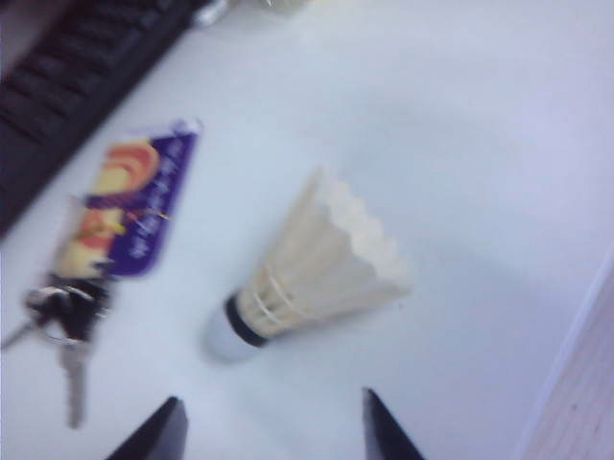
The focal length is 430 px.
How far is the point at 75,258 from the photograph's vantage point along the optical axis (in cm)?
25.0

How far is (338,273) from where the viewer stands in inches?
5.80

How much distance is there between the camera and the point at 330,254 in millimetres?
145

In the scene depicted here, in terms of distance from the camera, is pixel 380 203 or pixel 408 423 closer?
pixel 408 423

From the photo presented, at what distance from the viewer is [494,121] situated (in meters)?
0.207

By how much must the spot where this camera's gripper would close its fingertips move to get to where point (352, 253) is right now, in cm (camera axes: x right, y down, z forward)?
(2.1, -3.1, 4.6)

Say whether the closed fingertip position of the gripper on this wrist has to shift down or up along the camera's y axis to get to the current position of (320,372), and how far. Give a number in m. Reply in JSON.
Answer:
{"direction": "down", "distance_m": 0.020}

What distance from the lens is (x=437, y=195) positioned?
0.199m

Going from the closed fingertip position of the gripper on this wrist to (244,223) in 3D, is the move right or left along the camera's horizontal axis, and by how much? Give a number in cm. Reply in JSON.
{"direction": "left", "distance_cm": 2.8}

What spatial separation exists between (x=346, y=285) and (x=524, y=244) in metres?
0.078

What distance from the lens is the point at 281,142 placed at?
0.249 metres

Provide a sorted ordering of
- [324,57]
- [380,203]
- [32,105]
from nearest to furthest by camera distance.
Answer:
[380,203] < [324,57] < [32,105]

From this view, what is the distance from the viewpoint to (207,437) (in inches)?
7.11

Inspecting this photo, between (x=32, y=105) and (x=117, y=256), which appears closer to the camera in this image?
(x=117, y=256)

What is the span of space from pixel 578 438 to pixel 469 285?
2.42 inches

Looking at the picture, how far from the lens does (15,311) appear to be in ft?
0.835

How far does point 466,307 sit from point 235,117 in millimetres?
180

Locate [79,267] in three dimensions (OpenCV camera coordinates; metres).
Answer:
(-0.132, 0.020, 0.245)

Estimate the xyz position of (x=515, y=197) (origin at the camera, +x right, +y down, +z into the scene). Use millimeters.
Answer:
(85, -14, 186)

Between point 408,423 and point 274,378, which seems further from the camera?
point 274,378

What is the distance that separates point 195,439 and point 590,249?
0.572ft

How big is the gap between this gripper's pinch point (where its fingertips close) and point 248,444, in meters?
0.093

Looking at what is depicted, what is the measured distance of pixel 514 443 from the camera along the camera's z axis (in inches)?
5.71

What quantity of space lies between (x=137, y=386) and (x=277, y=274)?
99mm

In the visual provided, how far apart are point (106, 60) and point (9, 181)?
0.338ft

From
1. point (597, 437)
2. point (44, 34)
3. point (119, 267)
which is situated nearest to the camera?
point (597, 437)

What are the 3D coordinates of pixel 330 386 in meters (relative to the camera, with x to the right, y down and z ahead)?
(0.006, 0.062, 0.174)
